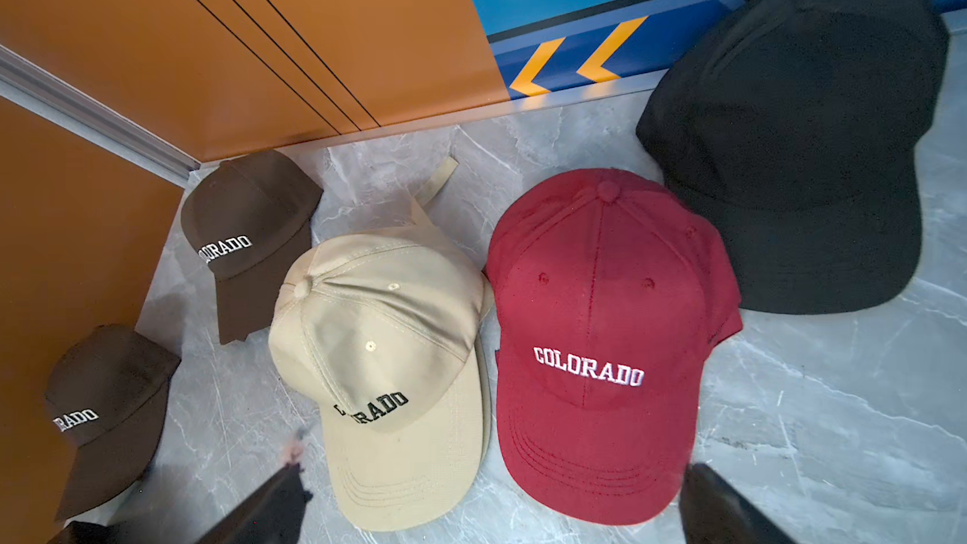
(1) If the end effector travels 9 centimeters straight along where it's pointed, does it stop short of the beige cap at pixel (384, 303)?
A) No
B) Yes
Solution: B
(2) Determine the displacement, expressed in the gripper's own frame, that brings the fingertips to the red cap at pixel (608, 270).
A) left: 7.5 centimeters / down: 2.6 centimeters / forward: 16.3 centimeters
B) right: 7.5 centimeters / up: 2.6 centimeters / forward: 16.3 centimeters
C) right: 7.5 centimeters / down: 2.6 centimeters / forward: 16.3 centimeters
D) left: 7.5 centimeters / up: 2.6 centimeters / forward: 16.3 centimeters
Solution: C
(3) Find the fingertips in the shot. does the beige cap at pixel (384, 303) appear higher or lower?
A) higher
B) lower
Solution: A
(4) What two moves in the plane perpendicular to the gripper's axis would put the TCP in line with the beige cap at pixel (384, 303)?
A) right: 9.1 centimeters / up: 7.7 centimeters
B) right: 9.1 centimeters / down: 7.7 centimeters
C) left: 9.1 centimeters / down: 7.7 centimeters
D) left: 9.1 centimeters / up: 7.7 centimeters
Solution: C
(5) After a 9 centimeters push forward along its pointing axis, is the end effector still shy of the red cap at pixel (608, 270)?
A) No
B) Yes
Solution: B
